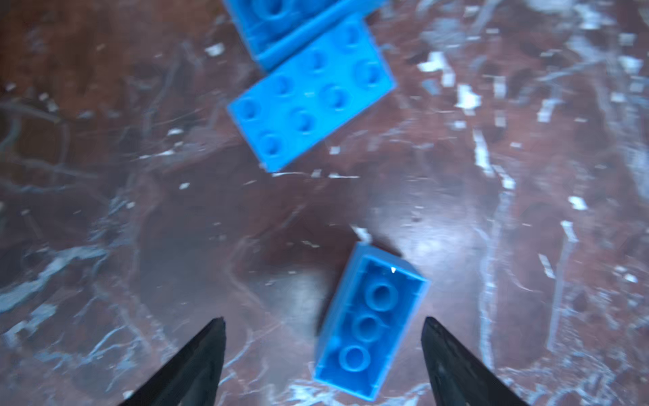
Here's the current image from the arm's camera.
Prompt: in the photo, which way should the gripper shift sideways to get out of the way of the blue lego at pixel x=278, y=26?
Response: right

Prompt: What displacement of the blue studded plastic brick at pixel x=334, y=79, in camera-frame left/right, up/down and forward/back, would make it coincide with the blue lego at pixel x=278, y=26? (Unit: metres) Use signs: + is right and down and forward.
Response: -0.02, -0.02, +0.00

